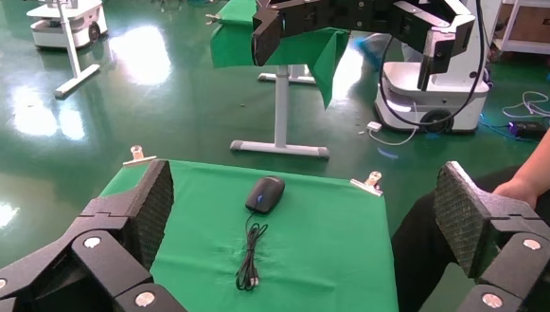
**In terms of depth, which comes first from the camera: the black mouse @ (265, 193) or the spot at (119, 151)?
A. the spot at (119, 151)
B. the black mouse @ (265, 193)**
B

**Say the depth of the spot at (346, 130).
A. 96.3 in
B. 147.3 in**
A

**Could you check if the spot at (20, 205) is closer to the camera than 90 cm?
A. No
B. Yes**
A

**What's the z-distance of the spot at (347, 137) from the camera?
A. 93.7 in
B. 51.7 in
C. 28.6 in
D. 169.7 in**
A

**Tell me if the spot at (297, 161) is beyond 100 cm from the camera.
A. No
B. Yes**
B

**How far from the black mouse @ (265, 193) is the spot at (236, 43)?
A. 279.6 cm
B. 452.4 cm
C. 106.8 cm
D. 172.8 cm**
C

